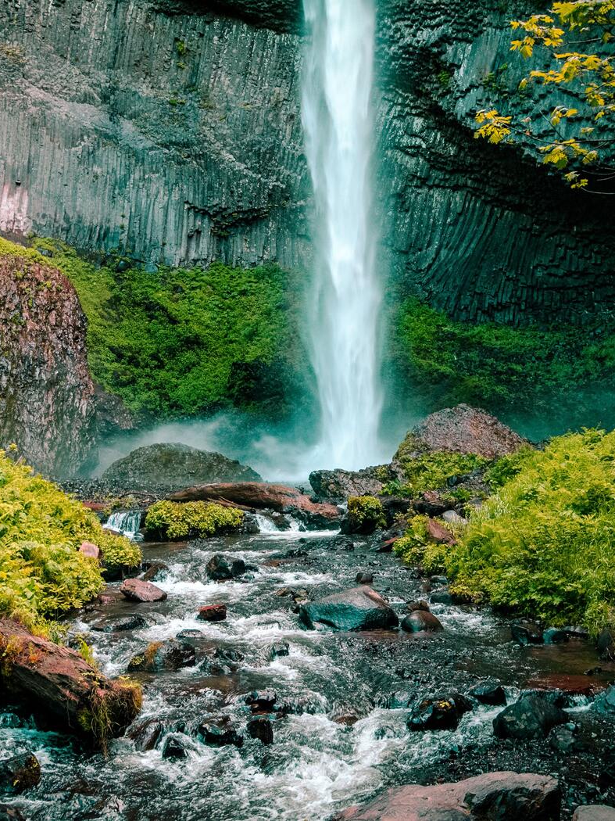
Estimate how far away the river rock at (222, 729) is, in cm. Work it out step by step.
Edges: (197, 732), (241, 734)
Physical size ≈ 33.0 cm
Apparent size = √((241 − 197)² + (734 − 732)²) = 44 px
Focal length ≈ 700 px
Distance from the camera = focal length × physical size ÷ apparent size = 700 × 33.0 ÷ 44 = 525.0 cm
